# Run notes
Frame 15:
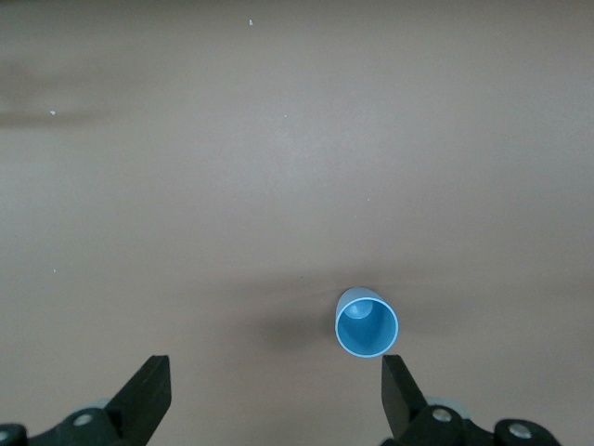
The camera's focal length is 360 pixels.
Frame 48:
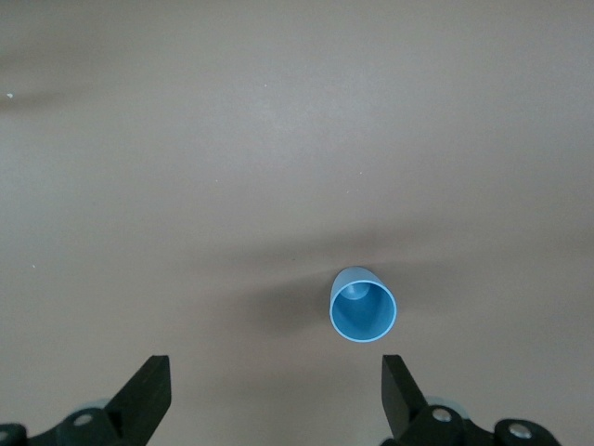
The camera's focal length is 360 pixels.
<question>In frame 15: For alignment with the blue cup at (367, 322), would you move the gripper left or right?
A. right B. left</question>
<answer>A. right</answer>
